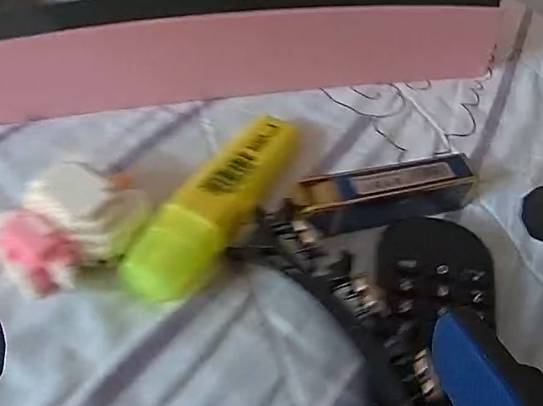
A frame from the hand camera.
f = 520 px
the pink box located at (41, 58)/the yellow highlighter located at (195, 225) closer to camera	yellow highlighter
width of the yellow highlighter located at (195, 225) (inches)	1.0
